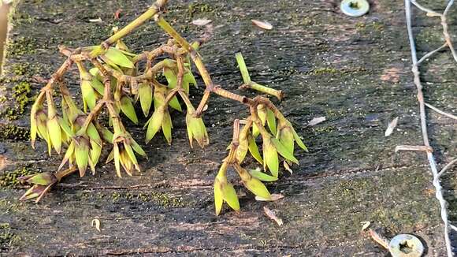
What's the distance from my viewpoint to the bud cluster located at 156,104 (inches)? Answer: 13.7 inches
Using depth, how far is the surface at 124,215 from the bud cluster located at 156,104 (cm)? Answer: 4.3 centimetres
